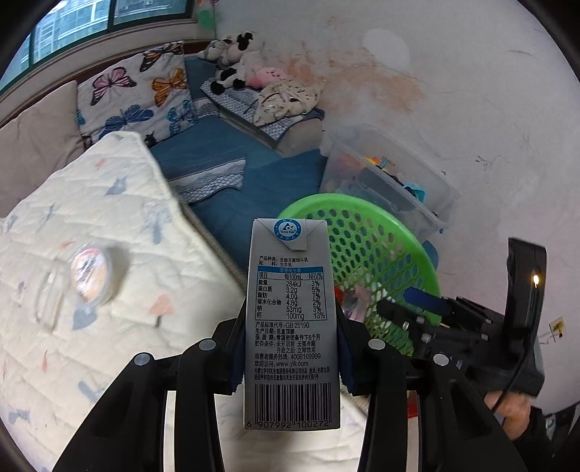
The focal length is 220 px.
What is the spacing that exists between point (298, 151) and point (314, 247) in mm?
869

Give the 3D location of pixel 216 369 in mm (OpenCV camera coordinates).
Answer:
(-25, 43, 67)

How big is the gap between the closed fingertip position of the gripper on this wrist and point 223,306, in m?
0.10

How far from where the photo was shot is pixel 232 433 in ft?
0.45

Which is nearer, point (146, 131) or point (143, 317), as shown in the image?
point (143, 317)

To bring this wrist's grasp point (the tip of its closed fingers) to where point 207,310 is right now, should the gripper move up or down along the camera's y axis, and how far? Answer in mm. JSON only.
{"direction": "down", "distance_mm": 25}

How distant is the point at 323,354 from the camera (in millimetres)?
87

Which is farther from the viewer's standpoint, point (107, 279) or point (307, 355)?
point (107, 279)

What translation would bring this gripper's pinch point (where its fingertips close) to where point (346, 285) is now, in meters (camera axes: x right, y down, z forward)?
(0.120, 0.048, 0.328)

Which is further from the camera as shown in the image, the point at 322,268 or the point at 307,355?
the point at 322,268

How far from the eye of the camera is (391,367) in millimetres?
62

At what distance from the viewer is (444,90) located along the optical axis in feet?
1.55

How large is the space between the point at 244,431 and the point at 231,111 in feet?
3.75

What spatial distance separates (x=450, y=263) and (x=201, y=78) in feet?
5.01

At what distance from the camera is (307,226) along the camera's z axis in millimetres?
122

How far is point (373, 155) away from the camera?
78.8 centimetres

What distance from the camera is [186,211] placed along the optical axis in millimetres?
268

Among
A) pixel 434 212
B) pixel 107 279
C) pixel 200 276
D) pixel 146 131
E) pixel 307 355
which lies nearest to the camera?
pixel 307 355

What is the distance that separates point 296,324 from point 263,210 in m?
0.62

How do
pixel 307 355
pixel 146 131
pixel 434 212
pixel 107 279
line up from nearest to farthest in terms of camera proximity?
pixel 307 355
pixel 107 279
pixel 434 212
pixel 146 131

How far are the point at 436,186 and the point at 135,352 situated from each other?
92.2cm

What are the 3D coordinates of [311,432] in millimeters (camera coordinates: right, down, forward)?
(20, 167, 149)

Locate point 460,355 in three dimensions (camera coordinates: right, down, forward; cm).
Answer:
(11.1, 7.0, 10.1)

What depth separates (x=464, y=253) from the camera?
723 millimetres

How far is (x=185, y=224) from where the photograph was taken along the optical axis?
23.7 centimetres

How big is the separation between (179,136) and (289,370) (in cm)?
110.1

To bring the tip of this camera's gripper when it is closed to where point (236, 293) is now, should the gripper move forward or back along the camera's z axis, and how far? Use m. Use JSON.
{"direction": "forward", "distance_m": 0.084}
